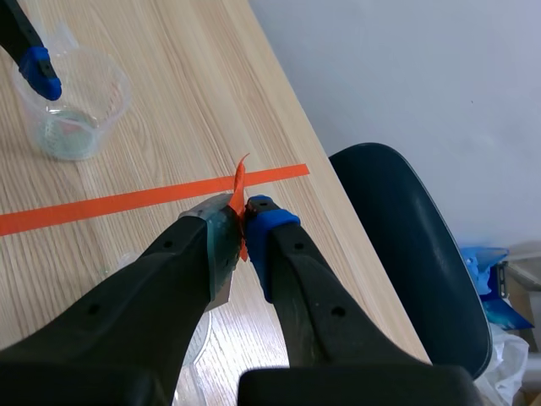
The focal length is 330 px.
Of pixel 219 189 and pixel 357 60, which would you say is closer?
pixel 219 189

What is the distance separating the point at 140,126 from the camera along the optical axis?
0.415 meters

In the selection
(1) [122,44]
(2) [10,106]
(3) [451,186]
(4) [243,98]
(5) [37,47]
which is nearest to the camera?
(5) [37,47]

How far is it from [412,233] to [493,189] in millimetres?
944

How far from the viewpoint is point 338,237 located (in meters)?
0.528

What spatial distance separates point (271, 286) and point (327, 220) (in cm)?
43.0

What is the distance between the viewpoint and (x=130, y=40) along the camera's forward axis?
1.512ft

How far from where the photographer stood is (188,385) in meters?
0.324

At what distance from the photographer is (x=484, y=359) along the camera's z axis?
20.45 inches

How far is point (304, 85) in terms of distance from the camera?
102.2 cm

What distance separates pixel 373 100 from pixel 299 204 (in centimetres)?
66.2

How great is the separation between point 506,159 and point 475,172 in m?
0.109

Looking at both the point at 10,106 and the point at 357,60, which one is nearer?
the point at 10,106

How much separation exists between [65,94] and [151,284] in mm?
396

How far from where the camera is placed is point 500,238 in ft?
5.128

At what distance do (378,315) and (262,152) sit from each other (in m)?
0.308

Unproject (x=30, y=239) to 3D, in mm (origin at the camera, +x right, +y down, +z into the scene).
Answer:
(-227, 36, 302)

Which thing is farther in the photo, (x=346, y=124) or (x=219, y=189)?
(x=346, y=124)

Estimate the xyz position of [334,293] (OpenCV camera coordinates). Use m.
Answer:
(0.013, 0.020, 0.072)

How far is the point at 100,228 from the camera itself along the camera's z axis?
0.339m

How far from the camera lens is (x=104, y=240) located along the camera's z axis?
337 millimetres

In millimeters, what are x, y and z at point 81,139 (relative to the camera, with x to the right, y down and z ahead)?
(-181, -58, 305)

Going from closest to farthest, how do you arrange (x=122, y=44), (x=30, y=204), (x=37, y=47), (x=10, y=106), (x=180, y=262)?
(x=180, y=262), (x=37, y=47), (x=30, y=204), (x=10, y=106), (x=122, y=44)
